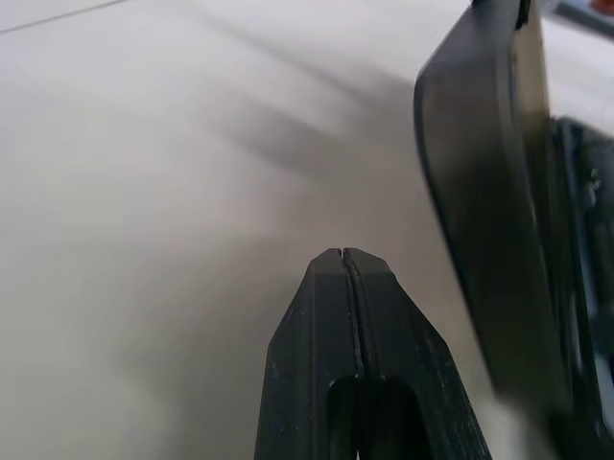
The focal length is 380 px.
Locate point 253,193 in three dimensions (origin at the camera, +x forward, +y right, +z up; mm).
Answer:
(129, -18, 13)

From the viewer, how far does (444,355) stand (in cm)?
6.2

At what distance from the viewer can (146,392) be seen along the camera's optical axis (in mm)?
82

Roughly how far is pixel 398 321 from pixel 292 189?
3.15 inches

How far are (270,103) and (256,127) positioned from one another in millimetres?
21

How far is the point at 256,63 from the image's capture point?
0.187 m

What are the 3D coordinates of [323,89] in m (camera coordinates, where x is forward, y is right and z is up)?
(0.187, 0.008, 0.070)

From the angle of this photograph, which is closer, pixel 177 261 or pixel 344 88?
pixel 177 261

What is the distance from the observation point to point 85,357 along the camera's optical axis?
8.4cm

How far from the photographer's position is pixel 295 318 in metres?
0.069

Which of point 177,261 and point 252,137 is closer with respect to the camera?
point 177,261

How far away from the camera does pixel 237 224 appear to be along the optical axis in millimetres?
118

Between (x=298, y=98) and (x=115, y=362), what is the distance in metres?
0.136

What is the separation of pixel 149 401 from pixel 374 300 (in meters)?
0.054

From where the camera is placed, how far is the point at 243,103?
6.38 inches

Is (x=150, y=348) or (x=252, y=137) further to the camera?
(x=252, y=137)

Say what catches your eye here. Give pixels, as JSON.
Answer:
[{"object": "lid", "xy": [484, 192]}]

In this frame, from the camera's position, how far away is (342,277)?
2.88 inches
